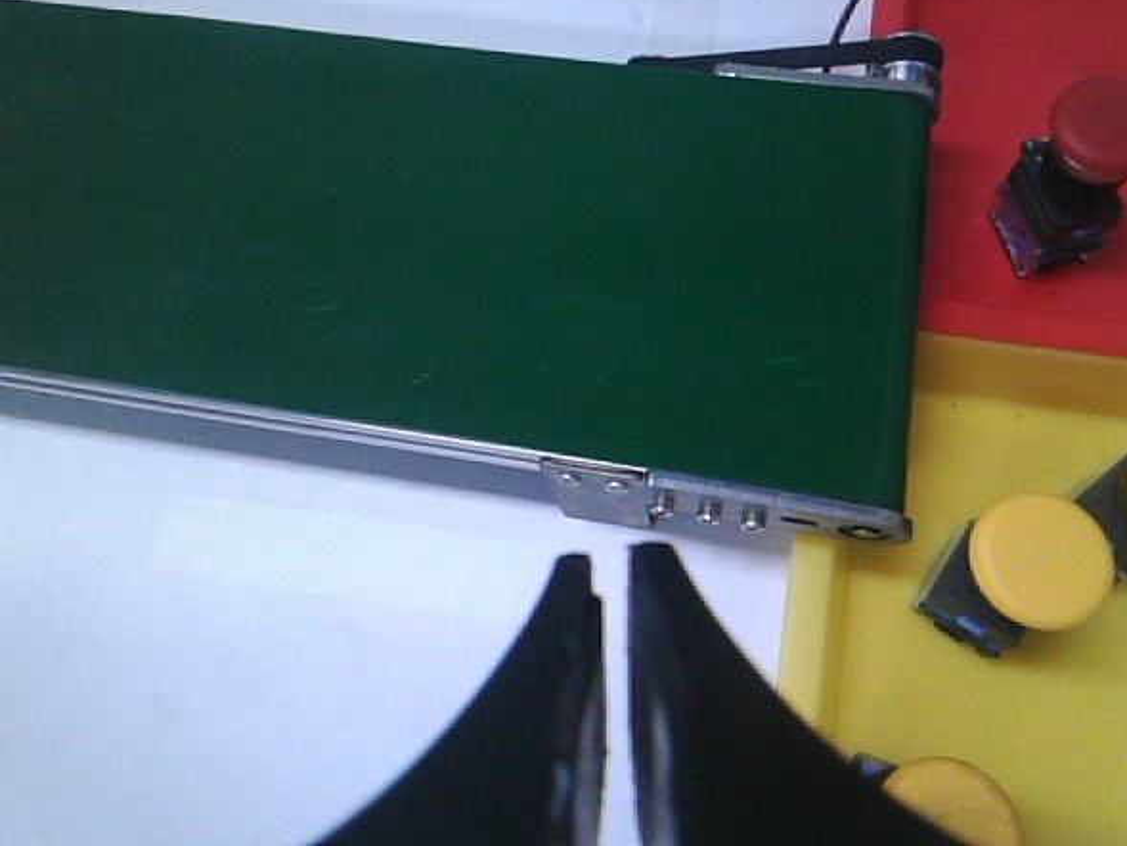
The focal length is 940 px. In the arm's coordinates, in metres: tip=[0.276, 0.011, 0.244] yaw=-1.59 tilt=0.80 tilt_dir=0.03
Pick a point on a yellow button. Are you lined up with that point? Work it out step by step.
Yellow button: pixel (1039, 550)
Spot straight below the gripper: (666, 744)
Error right in the image ≈ 0.108 m
Error up in the image ≈ 0.044 m
Image right, in the arm's axes = (cos(yaw), sin(yaw)) = (cos(-1.59), sin(-1.59)) = (-0.019, -1.000)
Image up, in the arm's axes = (-sin(yaw), cos(yaw)) = (1.000, -0.019)
Move = error right × image right + error up × image up = 0.108 × (-0.019, -1.000) + 0.044 × (1.000, -0.019) = (0.042, -0.109) m
Target = tip + move = (0.276, 0.011) + (0.042, -0.109) = (0.318, -0.098) m
Length of the move = √(0.042² + (-0.109)²) = 0.117 m
Lined up (within 0.02 m)? 0.117 ≥ 0.02, so no
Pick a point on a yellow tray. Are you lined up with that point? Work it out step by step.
Yellow tray: pixel (1095, 720)
Spot straight below the gripper: (666, 744)
Error right in the image ≈ 0.143 m
Error up in the image ≈ 0.005 m
Image right, in the arm's axes = (cos(yaw), sin(yaw)) = (cos(-1.59), sin(-1.59)) = (-0.019, -1.000)
Image up, in the arm's axes = (-sin(yaw), cos(yaw)) = (1.000, -0.019)
Move = error right × image right + error up × image up = 0.143 × (-0.019, -1.000) + 0.005 × (1.000, -0.019) = (0.002, -0.143) m
Target = tip + move = (0.276, 0.011) + (0.002, -0.143) = (0.278, -0.132) m
Length of the move = √(0.002² + (-0.143)²) = 0.143 m
Lined up (within 0.02 m)? 0.143 ≥ 0.02, so no
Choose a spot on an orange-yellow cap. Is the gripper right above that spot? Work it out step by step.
Orange-yellow cap: pixel (946, 789)
Spot straight below the gripper: (666, 744)
Error right in the image ≈ 0.073 m
Error up in the image ≈ -0.017 m
Image right, in the arm's axes = (cos(yaw), sin(yaw)) = (cos(-1.59), sin(-1.59)) = (-0.019, -1.000)
Image up, in the arm's axes = (-sin(yaw), cos(yaw)) = (1.000, -0.019)
Move = error right × image right + error up × image up = 0.073 × (-0.019, -1.000) + (-0.017) × (1.000, -0.019) = (-0.018, -0.073) m
Target = tip + move = (0.276, 0.011) + (-0.018, -0.073) = (0.258, -0.062) m
Length of the move = √((-0.018)² + (-0.073)²) = 0.075 m
Lined up (within 0.02 m)? 0.075 ≥ 0.02, so no
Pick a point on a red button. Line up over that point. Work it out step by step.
Red button: pixel (1112, 127)
Spot straight below the gripper: (666, 744)
Error right in the image ≈ 0.158 m
Error up in the image ≈ 0.182 m
Image right, in the arm's axes = (cos(yaw), sin(yaw)) = (cos(-1.59), sin(-1.59)) = (-0.019, -1.000)
Image up, in the arm's axes = (-sin(yaw), cos(yaw)) = (1.000, -0.019)
Move = error right × image right + error up × image up = 0.158 × (-0.019, -1.000) + 0.182 × (1.000, -0.019) = (0.179, -0.161) m
Target = tip + move = (0.276, 0.011) + (0.179, -0.161) = (0.455, -0.150) m
Length of the move = √(0.179² + (-0.161)²) = 0.241 m
Lined up already (within 0.02 m)? 0.241 ≥ 0.02, so no
